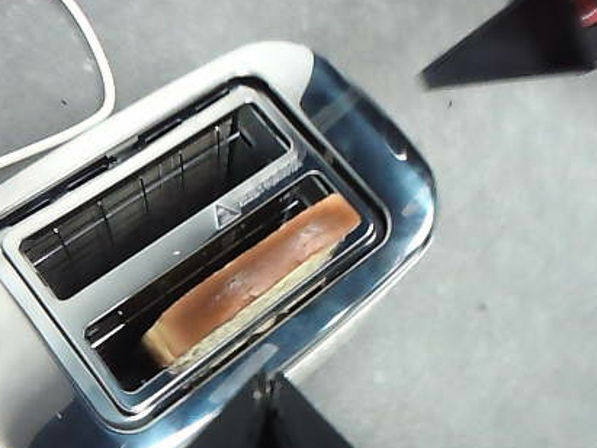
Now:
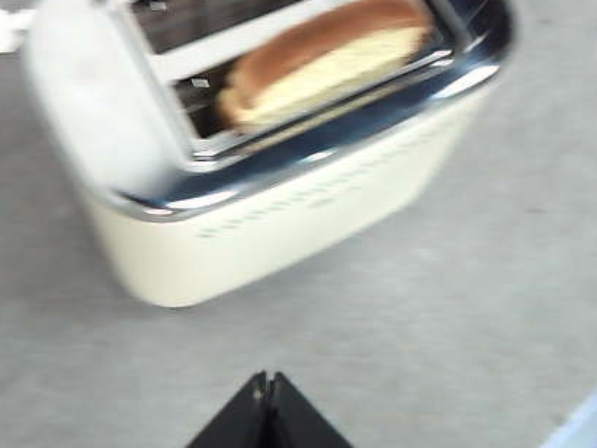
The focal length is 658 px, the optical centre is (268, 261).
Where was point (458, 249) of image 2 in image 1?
[414, 366]
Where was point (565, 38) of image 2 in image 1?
[477, 117]
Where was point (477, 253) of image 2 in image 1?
[433, 366]
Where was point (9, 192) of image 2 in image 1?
out of view
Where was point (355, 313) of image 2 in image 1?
out of view
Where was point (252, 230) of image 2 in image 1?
hidden
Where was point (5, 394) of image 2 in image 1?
out of view
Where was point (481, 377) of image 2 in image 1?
out of view
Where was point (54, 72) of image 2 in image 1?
out of view
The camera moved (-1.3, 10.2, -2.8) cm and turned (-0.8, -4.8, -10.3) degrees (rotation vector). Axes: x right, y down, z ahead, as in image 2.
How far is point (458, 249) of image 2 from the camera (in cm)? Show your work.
In image 1: (414, 366)
Lens distortion: small
With the camera's turn undone = (414, 366) rotated by (0.8, 4.8, 10.3) degrees = (451, 389)
Shift in y = 389 - 249 = 140 px
Pixels from centre = 389 - 261 = 128 px
Depth = (focal length * move down - pixels from centre * move ahead) / shift = (658 * 10.2 - 128 * (-2.8)) / 140 = (6711.6 - (-358.4)) / 140 = 7070 / 140 = 50.5 cm
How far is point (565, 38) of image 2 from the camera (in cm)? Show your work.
In image 1: (477, 117)
Lens distortion: small
With the camera's turn undone = (477, 117) rotated by (0.8, 4.8, 10.3) degrees = (564, 149)
Shift in y = 149 - 38 = 111 px
Pixels from centre = 149 - 261 = -112 px
Depth = (focal length * move down - pixels from centre * move ahead) / shift = (658 * 10.2 - (-112) * (-2.8)) / 111 = (6711.6 - 313.6) / 111 = 6398 / 111 = 57.6 cm
